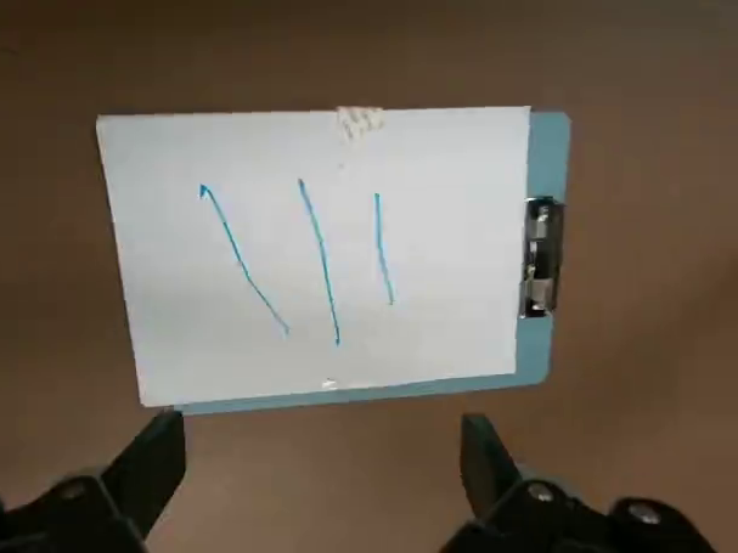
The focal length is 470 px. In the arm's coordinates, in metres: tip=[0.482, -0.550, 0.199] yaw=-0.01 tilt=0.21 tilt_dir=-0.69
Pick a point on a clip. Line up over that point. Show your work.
Clip: at (541, 274)
Where the gripper would land: (300, 268)
Offset right in the image ≈ 0.192 m
Offset up in the image ≈ -0.013 m
Image right, in the arm's axes = (cos(yaw), sin(yaw)) = (cos(-0.01), sin(-0.01)) = (1.000, -0.010)
Image up, in the arm's axes = (-sin(yaw), cos(yaw)) = (0.010, 1.000)
Move = offset right × image right + offset up × image up = 0.192 × (1.000, -0.010) + (-0.013) × (0.010, 1.000) = (0.192, -0.015) m
Goal = tip + move = (0.482, -0.550) + (0.192, -0.015) = (0.674, -0.565) m
Length of the move = √(0.192² + (-0.015)²) = 0.193 m
Already lined up (within 0.02 m)? 0.193 ≥ 0.02, so no
